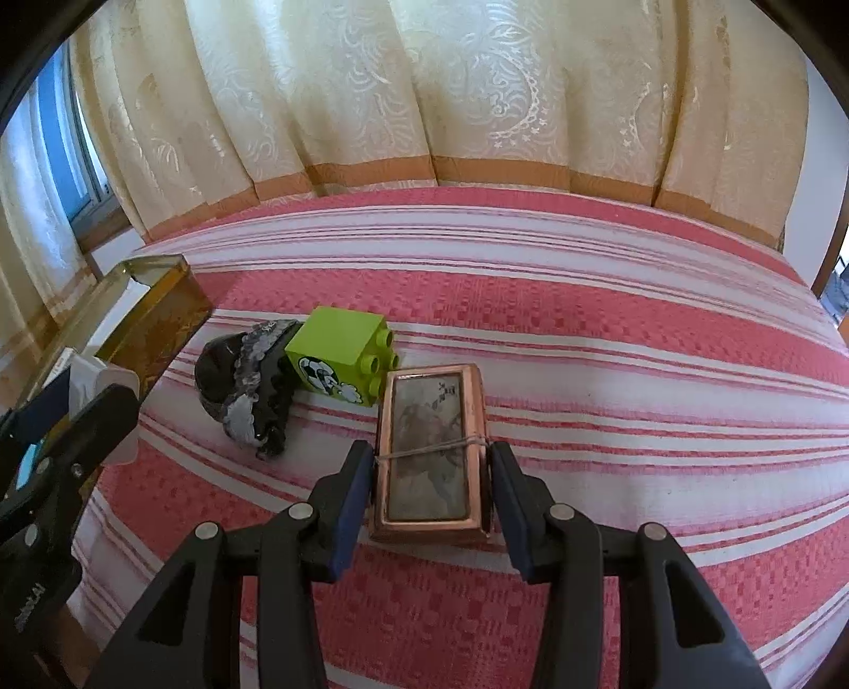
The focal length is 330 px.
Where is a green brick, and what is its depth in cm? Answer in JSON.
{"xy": [340, 361], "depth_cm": 13.0}
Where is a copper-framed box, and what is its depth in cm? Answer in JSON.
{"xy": [430, 451], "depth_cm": 11.5}
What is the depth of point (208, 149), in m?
0.290
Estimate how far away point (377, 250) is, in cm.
24.4
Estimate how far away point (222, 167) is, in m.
0.317
